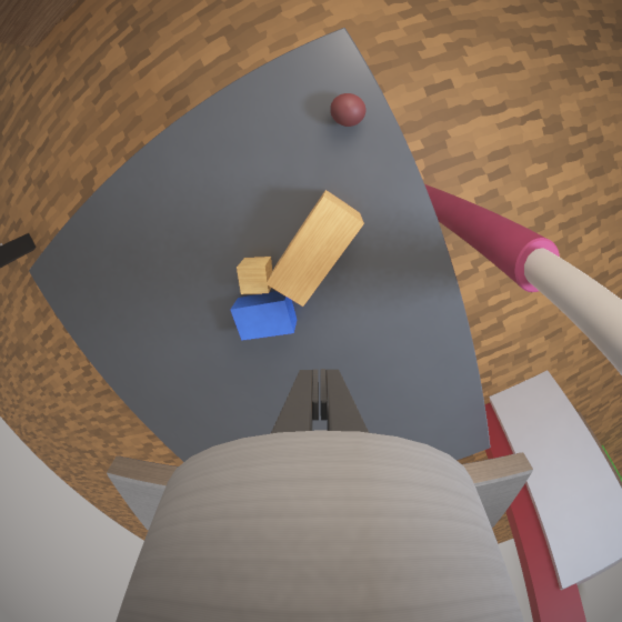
- how far apart the block seen at (315, 248) and the ball seen at (348, 109)
[A] 100 millimeters
[B] 60 millimeters
[C] 169 millimeters
- [C] 169 millimeters
- How far off is the block seen at (315, 248) from whoever took this picture?
[A] 179 millimeters
[B] 89 millimeters
[C] 360 millimeters
- [C] 360 millimeters
- What is the depth value of the ball seen at (348, 109)?
[A] 302 millimeters
[B] 494 millimeters
- [A] 302 millimeters
- the point at (613, 362) vs the point at (359, 354), which is further away
[A] the point at (613, 362)
[B] the point at (359, 354)
- [B] the point at (359, 354)
- the point at (554, 298) further from lens than the point at (528, 418)
[A] No
[B] Yes
- [A] No
- Give me the depth of the point at (140, 30).
[A] 392 millimeters
[B] 785 millimeters
- [B] 785 millimeters
